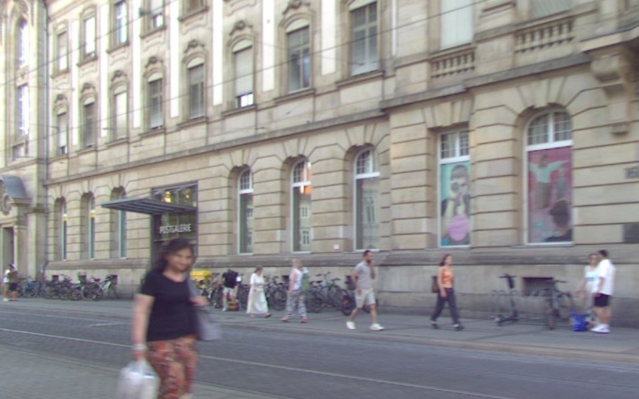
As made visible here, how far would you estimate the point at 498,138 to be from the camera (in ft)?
58.1

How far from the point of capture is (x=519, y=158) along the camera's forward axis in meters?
17.5

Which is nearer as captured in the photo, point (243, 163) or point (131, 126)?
point (243, 163)

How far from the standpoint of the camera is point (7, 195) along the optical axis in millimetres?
41491

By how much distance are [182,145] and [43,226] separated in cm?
1467

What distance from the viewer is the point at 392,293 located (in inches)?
790

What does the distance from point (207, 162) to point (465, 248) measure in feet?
45.7

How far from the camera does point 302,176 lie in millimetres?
25852

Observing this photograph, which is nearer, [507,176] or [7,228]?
[507,176]

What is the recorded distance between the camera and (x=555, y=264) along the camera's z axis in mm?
15920

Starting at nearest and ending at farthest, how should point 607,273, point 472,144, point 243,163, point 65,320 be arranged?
point 607,273 < point 472,144 < point 65,320 < point 243,163

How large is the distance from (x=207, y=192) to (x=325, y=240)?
7.63 m

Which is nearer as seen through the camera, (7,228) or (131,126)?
(131,126)

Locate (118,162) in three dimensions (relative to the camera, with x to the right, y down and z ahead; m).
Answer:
(-9.89, -1.70, 35.11)

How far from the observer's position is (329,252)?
23.5m

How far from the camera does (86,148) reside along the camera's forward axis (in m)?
38.5

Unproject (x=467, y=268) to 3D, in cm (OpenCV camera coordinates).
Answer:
(405, 181, 1784)

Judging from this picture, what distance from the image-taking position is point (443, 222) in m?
19.8

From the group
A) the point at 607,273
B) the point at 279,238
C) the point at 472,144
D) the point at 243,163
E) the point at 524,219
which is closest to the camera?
the point at 607,273

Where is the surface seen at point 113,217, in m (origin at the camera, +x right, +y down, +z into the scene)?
(-10.37, 0.97, 35.68)

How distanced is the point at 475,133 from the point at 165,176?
1752 centimetres

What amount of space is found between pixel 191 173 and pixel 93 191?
359 inches

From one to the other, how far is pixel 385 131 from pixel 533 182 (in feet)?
19.5
